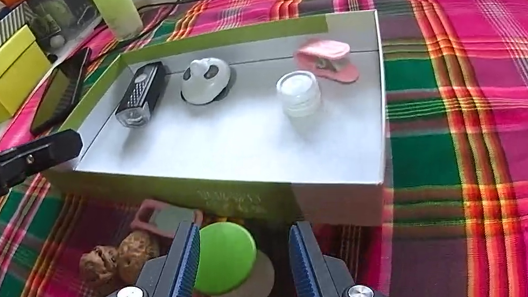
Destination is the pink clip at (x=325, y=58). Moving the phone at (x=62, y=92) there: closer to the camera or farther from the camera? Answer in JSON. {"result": "closer"}
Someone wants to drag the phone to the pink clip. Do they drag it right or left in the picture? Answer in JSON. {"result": "right"}
